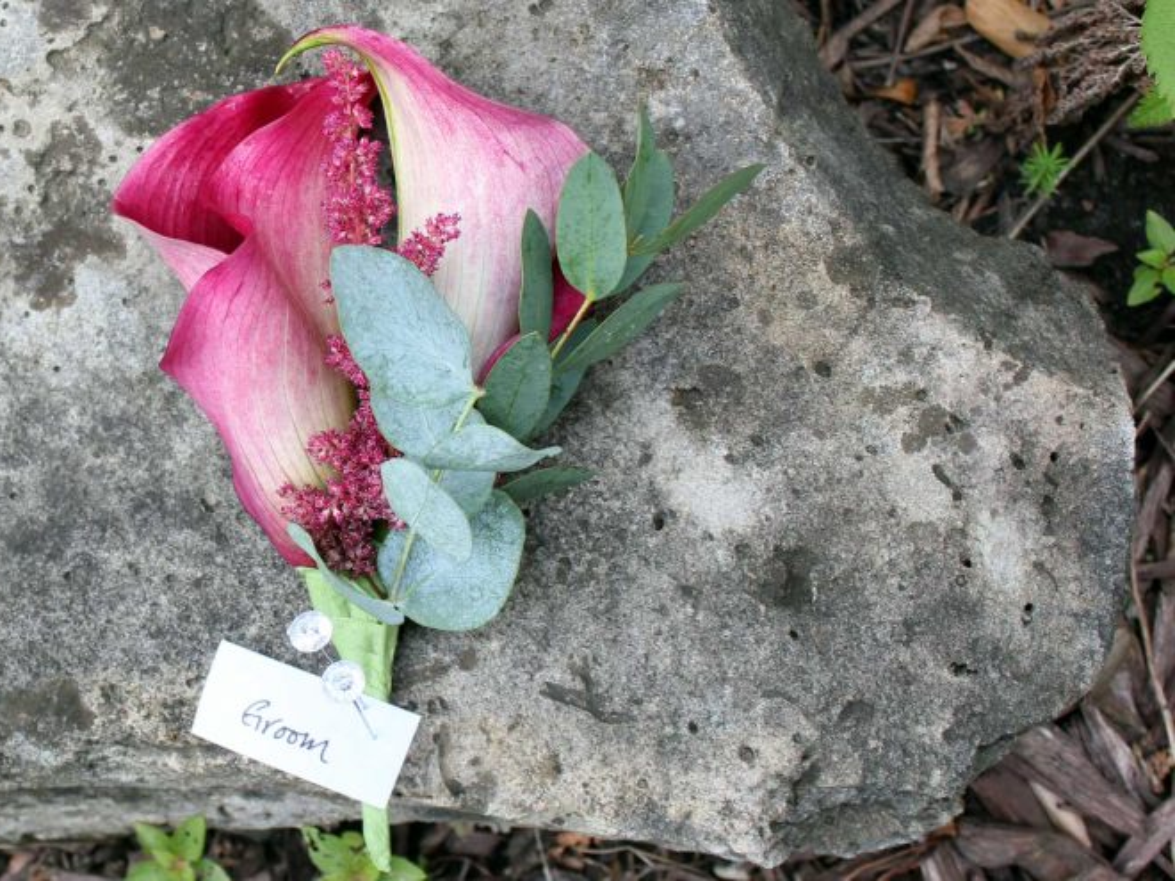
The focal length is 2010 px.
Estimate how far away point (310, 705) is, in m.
0.337
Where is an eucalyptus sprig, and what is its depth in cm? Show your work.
Pixel: (513, 396)
Opposite edges: (360, 609), (648, 121)
Span in the image = sqrt((648 - 360)**2 + (609 - 121)**2) = 567 px
Real span ~ 8.4 cm
Depth = focal length * real span / span in the image = 2010 * 8.4 / 567 = 29.8 cm
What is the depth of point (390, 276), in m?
0.289
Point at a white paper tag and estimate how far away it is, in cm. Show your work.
Pixel: (303, 725)
Opposite edges: (205, 686), (401, 766)
Span in the image = sqrt((401 - 205)**2 + (766 - 686)**2) = 212 px
Real span ~ 3.5 cm
Depth = focal length * real span / span in the image = 2010 * 3.5 / 212 = 33.2 cm
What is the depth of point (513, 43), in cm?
35.4
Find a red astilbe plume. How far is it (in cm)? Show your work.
Pixel: (360, 442)
Opposite edges: (346, 570), (367, 72)
Span in the image = sqrt((367 - 346)**2 + (570 - 72)**2) = 498 px
Real span ~ 7.8 cm
Depth = focal length * real span / span in the image = 2010 * 7.8 / 498 = 31.5 cm
